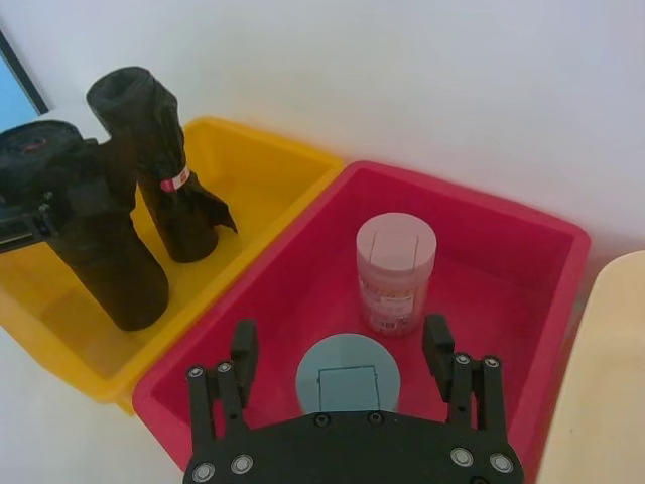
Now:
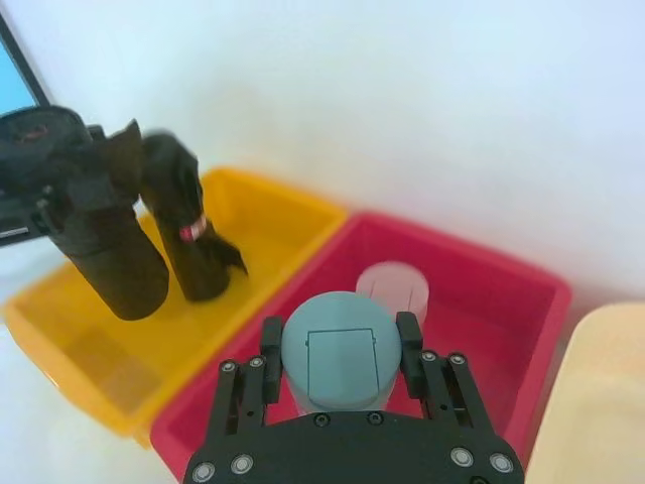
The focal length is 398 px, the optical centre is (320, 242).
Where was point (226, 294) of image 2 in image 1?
[213, 253]
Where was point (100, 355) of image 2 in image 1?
[80, 319]
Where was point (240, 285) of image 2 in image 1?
[228, 242]
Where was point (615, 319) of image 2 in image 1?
[640, 267]
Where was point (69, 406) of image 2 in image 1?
[48, 373]
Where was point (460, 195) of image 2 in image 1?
[469, 135]
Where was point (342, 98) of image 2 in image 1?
[337, 25]
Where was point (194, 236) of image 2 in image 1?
[175, 185]
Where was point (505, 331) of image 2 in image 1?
[514, 284]
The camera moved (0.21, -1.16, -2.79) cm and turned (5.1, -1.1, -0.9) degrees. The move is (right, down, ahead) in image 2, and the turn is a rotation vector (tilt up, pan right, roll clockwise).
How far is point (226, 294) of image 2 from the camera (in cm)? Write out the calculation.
In image 1: (213, 253)
Lens distortion: small
Without the rotation = (213, 253) rotated by (-5.1, 1.1, 0.9) degrees = (220, 287)
Disparity in y = 287 - 294 = -7 px, too small to triangulate
Depth by eye ~ 39.1 cm
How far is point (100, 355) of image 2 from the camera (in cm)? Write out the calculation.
In image 1: (80, 319)
Lens distortion: small
Without the rotation = (80, 319) rotated by (-5.1, 1.1, 0.9) degrees = (84, 352)
Disparity in x = 84 - 100 = -16 px
Pixels from centre = 84 - 320 = -236 px
Depth = (focal length * move right - pixels from centre * move ahead) / disparity = (398 * 0.21 - (-236) * (-2.79)) / (-16) = (83.58 - 658.44) / (-16) = -574.86 / (-16) = 35.9 cm
